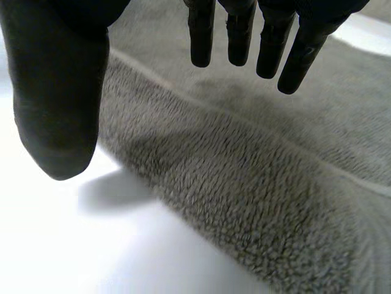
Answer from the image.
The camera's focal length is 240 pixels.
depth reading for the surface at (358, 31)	49.5 cm
